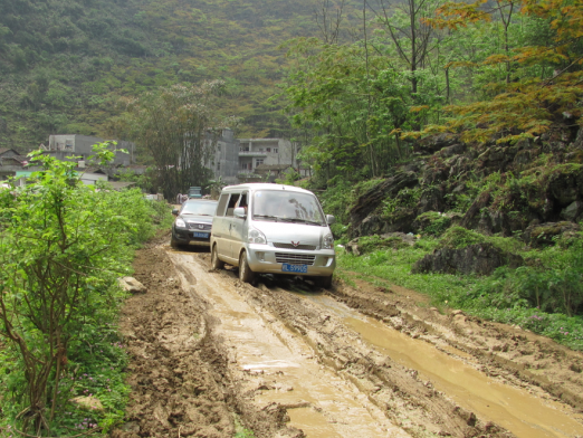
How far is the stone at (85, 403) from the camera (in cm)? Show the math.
Edge pixels: (71, 401), (100, 402)
True span ≈ 22.8 cm
Apparent span = √((100 - 71)² + (402 - 401)²) = 29 px
Focal length ≈ 520 px
Depth = focal length · true span / apparent span = 520 · 22.8 / 29 = 408.8 cm
